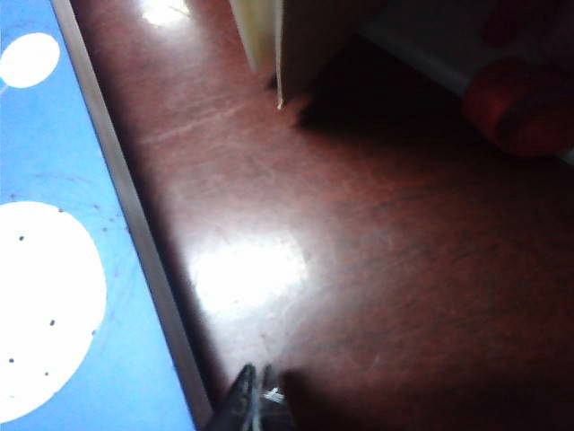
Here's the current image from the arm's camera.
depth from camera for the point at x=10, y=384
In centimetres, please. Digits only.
10.7

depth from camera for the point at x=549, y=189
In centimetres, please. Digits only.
11.9

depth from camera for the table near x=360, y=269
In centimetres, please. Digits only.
12.0

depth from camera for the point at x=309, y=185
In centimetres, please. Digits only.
13.0

